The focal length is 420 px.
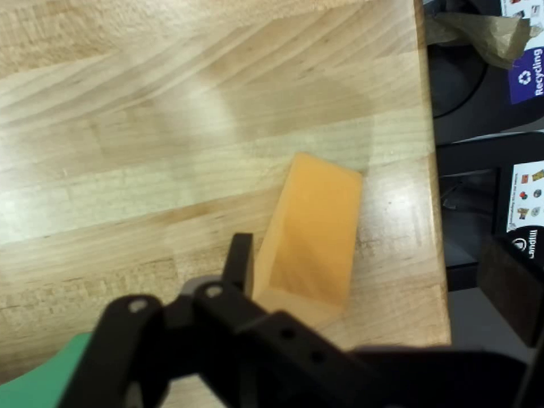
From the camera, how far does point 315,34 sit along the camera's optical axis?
0.662 ft

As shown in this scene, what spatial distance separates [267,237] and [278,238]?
0.030 meters

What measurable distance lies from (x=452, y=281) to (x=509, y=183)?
0.216 meters

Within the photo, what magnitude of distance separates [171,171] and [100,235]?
0.173 ft

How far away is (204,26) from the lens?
0.199 metres

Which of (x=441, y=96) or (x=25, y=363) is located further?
(x=441, y=96)

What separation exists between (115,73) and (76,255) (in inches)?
3.90

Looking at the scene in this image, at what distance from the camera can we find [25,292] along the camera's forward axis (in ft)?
0.766

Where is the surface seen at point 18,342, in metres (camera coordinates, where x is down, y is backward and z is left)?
(0.078, -0.242, 0.142)

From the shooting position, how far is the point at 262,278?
0.614 feet

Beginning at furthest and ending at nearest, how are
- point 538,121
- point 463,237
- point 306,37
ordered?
1. point 463,237
2. point 538,121
3. point 306,37

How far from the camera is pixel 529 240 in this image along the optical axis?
77.8cm

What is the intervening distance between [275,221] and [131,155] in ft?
0.266

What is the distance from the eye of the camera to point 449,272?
79.5 cm

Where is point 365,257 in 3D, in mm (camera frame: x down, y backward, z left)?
(31, -234, -53)

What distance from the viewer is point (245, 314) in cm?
10.4

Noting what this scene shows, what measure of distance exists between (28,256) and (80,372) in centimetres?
16.9

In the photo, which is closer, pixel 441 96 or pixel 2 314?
pixel 2 314

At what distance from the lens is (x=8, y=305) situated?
235mm

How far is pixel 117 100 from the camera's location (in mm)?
208

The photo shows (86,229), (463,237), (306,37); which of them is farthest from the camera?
(463,237)

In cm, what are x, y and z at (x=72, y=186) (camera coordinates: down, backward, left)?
(-0.9, -21.9, 10.2)

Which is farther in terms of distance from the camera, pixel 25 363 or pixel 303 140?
pixel 25 363
